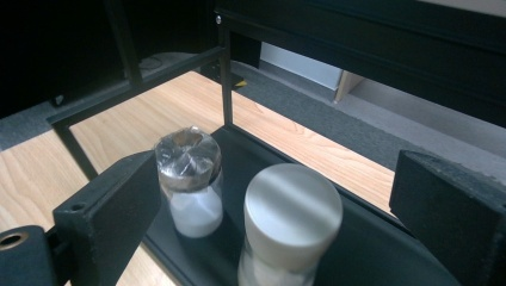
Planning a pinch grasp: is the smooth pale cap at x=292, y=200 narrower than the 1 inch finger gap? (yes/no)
No
